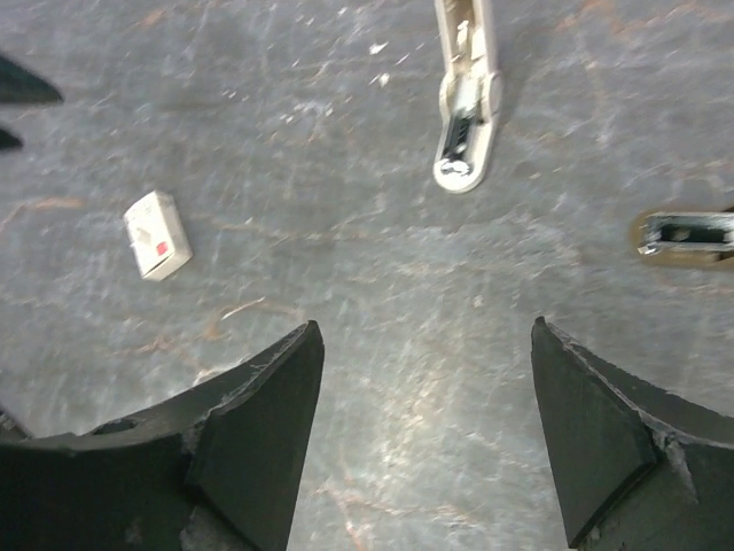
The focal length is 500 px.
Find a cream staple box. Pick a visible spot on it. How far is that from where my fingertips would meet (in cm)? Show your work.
Where the fingertips would meet: pixel (425, 333), depth ≈ 15.0 cm
Cream staple box: pixel (158, 240), depth ≈ 33.6 cm
Ahead = object depth − fingertip depth = 33.6 − 15.0 = 18.6 cm
Right of the fingertips ≈ -18.4 cm
Down from the fingertips ≈ -4.2 cm
Distance = √(ahead² + right² + down²) = √(18.6² + (-18.4)² + (-4.2)²) = 26.5 cm
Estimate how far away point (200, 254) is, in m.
0.34
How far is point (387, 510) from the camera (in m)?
0.26
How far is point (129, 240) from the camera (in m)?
0.37
